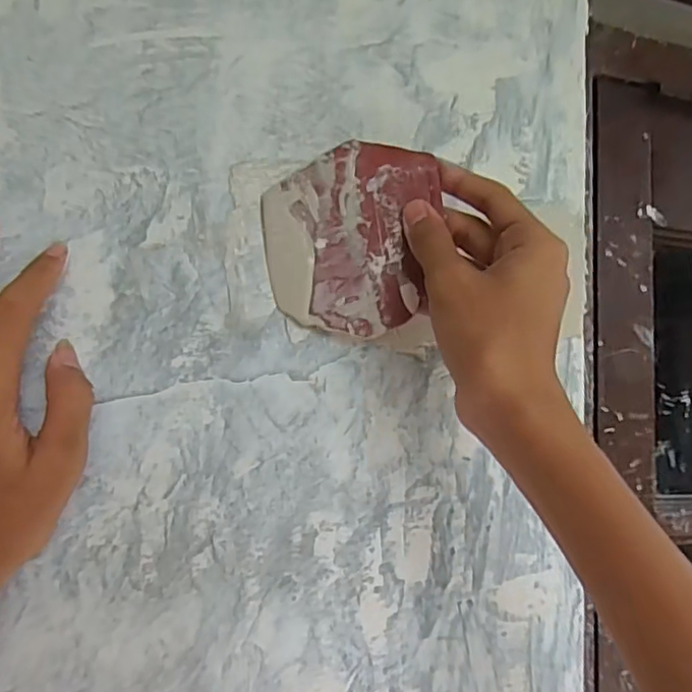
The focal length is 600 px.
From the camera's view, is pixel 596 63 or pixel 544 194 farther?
pixel 596 63

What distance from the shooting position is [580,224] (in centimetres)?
38.5

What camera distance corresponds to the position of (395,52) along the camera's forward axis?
13.77 inches

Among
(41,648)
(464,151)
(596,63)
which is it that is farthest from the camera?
(596,63)

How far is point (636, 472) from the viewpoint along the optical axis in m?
0.423

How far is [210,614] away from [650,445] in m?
0.322

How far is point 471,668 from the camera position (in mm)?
341

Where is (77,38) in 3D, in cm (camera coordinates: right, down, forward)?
(-13.4, -15.4, 29.8)

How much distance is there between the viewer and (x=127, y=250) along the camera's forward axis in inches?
11.74

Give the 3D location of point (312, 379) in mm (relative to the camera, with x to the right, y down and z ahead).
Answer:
(-18, 18, 323)

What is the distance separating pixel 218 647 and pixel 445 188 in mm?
261

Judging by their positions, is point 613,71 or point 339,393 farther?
point 613,71

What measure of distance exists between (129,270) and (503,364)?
0.612 feet

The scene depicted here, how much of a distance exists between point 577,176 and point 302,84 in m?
0.186

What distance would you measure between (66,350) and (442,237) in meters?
0.188

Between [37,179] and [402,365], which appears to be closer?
[37,179]

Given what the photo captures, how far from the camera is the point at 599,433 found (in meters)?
0.417

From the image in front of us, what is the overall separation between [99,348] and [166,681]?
0.166m

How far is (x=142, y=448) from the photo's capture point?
29.4 cm

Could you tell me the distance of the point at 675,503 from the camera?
43.7 cm

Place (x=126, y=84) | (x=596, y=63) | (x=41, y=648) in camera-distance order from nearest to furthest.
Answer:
(x=41, y=648)
(x=126, y=84)
(x=596, y=63)

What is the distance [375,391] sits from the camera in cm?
33.4

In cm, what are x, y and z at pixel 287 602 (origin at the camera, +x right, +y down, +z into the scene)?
(-3.1, 13.4, 31.1)
